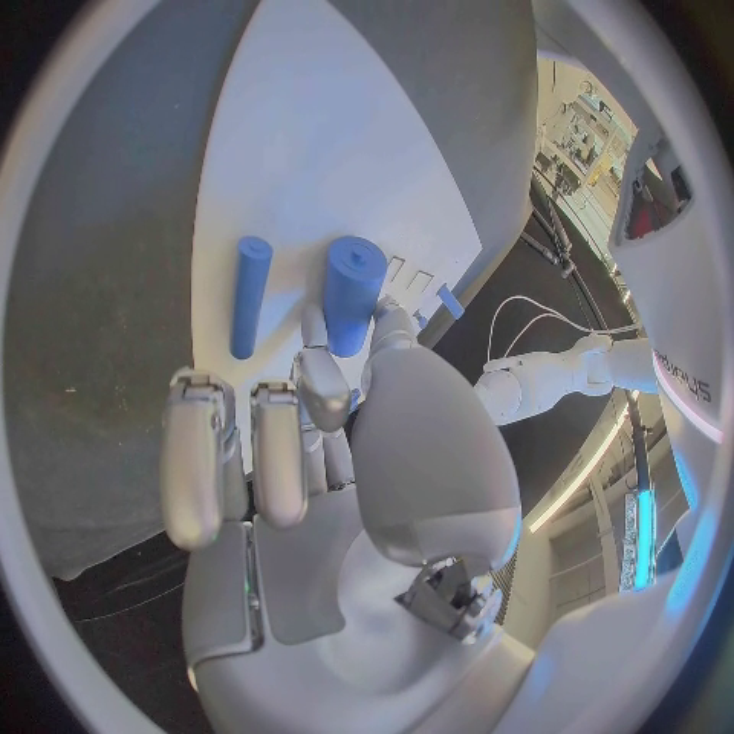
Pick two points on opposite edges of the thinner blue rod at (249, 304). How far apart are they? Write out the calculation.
Physical size ≈ 4.8 cm
Edges: (245, 358), (256, 238)
Size in the image = √((256 - 245)² + (358 - 238)²) = 121 px
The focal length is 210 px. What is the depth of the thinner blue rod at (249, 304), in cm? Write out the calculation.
Depth = focal length · physical size / size in the image = 210 · 4.8 / 121 = 8.3 cm
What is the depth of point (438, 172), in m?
0.117
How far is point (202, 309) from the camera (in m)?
0.077
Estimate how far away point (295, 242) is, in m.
0.091
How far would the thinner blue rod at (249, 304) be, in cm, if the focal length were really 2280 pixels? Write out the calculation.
Depth = focal length · physical size / size in the image = 2280 · 4.8 / 121 = 90.4 cm
